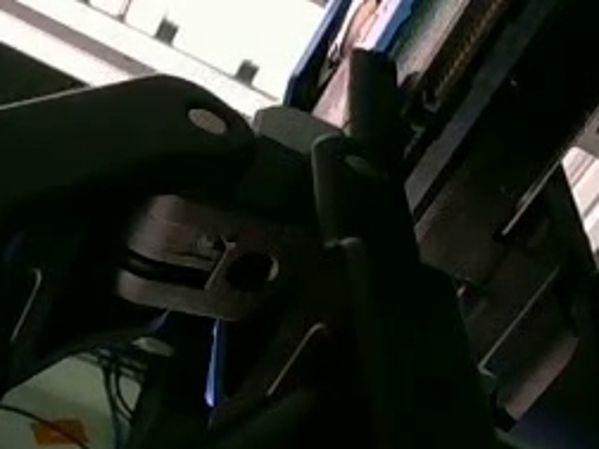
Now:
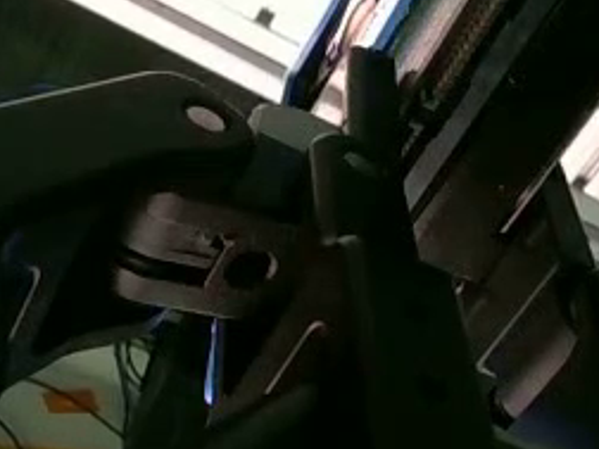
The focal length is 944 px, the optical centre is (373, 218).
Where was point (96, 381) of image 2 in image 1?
[86, 410]
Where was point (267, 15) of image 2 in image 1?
[249, 69]
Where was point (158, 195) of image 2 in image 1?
on the gripper
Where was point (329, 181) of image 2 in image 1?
on the gripper
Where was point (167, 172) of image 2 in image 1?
on the gripper
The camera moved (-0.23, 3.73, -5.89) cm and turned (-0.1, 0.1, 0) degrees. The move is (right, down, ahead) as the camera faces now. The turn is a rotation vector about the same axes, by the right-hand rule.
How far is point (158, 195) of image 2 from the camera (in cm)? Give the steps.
In image 1: it moves with the camera, so can't triangulate
Estimated depth ≈ 10.4 cm
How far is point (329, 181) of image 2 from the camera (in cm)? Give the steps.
In image 1: it moves with the camera, so can't triangulate
Estimated depth ≈ 11.0 cm
